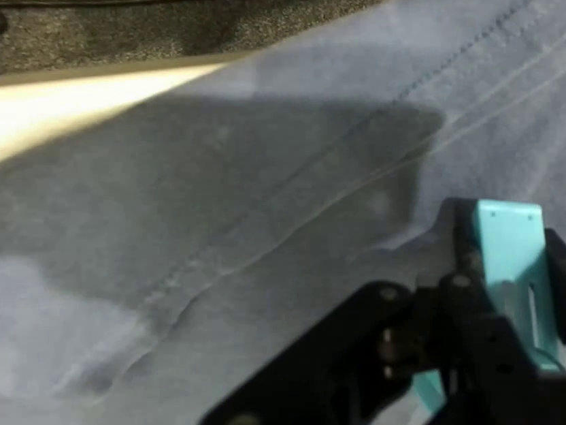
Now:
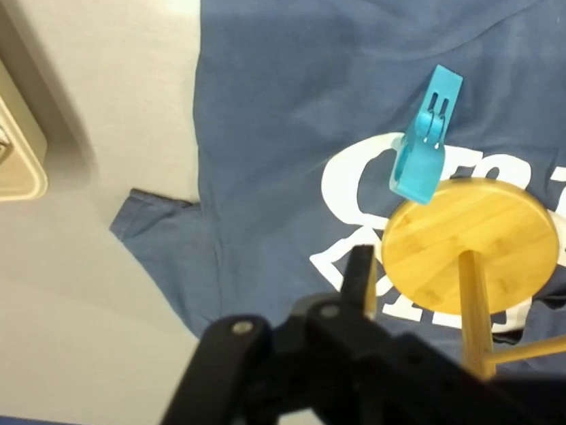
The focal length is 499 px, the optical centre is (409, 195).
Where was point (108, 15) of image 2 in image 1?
out of view
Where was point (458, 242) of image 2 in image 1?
out of view
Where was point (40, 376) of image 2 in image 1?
out of view
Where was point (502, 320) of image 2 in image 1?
out of view
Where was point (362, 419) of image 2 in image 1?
on the gripper
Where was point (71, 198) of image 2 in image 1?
out of view
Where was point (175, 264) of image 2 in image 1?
out of view
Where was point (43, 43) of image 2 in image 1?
out of view
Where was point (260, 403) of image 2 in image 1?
on the gripper
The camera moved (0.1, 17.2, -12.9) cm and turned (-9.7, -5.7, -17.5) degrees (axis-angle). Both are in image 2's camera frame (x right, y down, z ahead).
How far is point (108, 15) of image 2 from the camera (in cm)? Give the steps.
Match in image 1: out of view, so can't triangulate
Estimated depth ≈ 36.0 cm
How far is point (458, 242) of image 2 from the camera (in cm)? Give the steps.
Match in image 1: out of view, so can't triangulate
Estimated depth ≈ 43.8 cm
